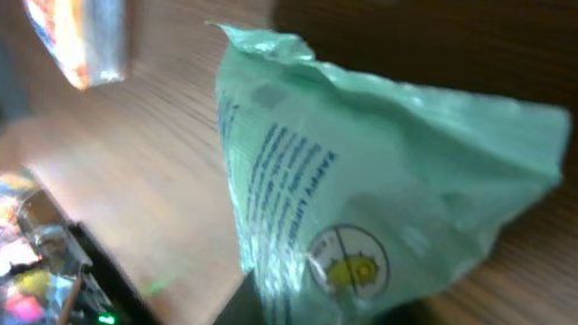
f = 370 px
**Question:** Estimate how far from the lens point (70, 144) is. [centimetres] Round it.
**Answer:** 38 cm

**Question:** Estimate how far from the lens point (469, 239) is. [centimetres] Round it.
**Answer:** 7 cm

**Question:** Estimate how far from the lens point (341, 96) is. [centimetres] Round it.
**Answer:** 8 cm

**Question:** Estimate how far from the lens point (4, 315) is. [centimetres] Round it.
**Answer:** 47 cm

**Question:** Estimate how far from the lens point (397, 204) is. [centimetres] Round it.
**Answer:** 6 cm

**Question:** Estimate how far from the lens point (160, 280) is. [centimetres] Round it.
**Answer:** 34 cm

